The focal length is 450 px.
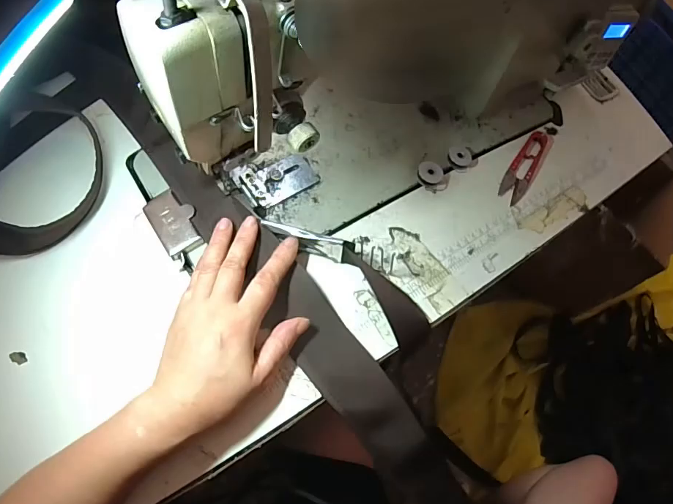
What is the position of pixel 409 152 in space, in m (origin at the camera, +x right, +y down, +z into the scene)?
(0.074, -0.104, 0.453)

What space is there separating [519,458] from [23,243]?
114.8 centimetres

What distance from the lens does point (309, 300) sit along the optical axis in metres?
0.376

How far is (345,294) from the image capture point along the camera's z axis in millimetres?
386

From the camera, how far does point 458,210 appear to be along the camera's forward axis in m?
0.435

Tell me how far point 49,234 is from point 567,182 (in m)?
0.537

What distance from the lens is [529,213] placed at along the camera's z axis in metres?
0.449

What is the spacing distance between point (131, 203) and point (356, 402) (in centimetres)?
27.3

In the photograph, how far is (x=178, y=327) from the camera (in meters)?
0.330

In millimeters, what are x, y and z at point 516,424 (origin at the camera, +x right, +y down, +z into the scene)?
(483, 434, 1063)

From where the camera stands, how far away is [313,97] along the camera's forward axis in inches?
18.00

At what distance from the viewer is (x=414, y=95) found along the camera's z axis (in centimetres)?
46.7

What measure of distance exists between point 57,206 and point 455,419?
1.003 meters

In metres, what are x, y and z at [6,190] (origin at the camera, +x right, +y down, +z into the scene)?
(-0.351, -0.086, 0.394)

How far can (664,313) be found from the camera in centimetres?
127.1

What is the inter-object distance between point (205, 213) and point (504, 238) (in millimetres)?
286

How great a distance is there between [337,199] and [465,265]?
13.4cm

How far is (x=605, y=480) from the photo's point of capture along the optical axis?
57.1 centimetres
